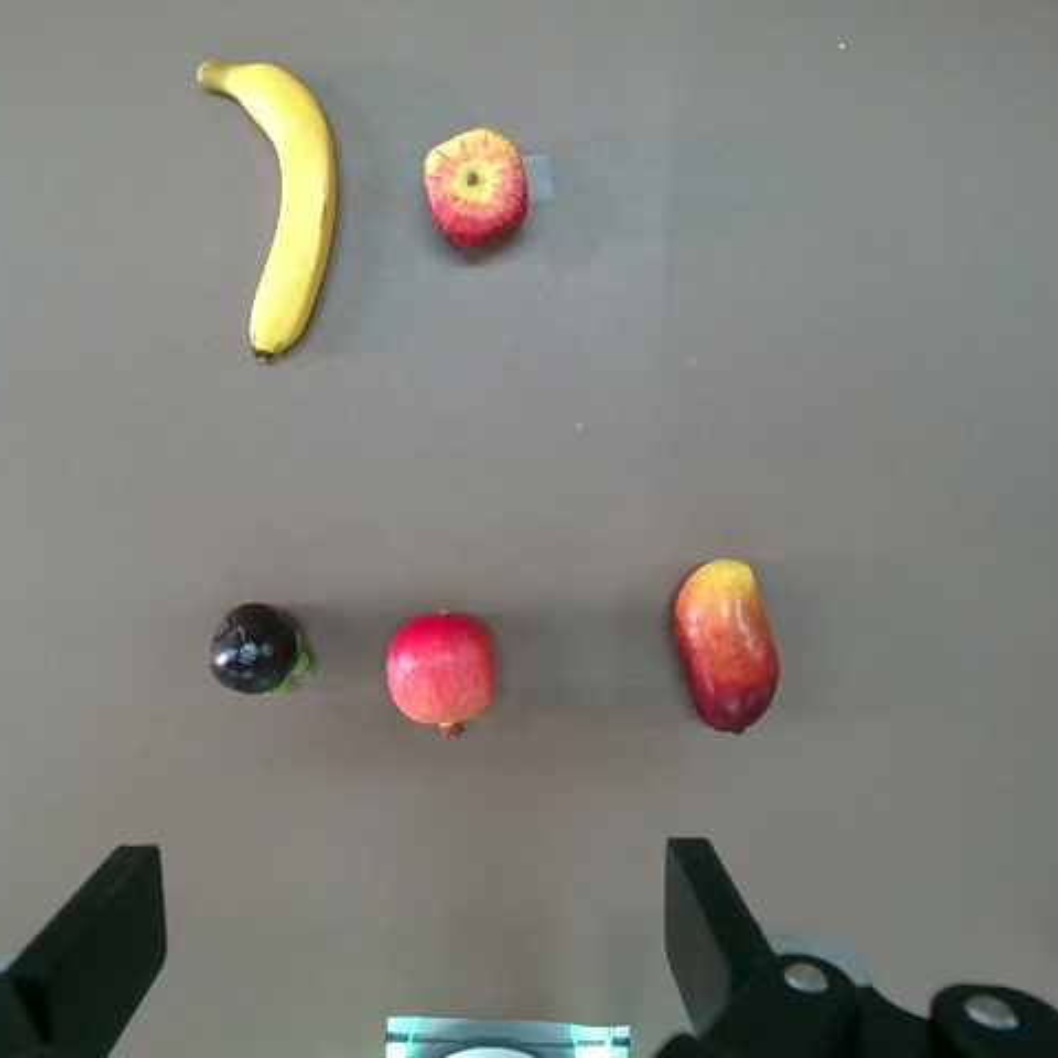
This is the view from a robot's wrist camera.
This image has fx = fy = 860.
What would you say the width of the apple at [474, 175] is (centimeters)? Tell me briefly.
Just about 5.9 cm.
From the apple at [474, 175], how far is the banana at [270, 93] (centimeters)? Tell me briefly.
Roughly 14.4 cm in a straight line.
